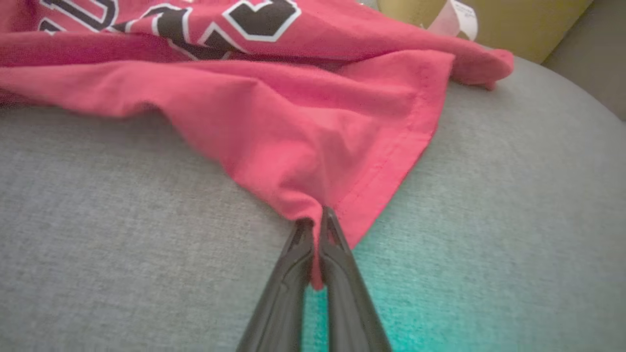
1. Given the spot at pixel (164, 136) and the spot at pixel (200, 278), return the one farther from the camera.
the spot at pixel (164, 136)
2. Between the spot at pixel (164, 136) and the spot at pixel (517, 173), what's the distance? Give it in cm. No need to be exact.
20cm
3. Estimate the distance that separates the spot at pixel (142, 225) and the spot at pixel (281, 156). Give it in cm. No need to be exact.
6cm
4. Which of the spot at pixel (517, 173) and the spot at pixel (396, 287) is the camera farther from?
the spot at pixel (517, 173)
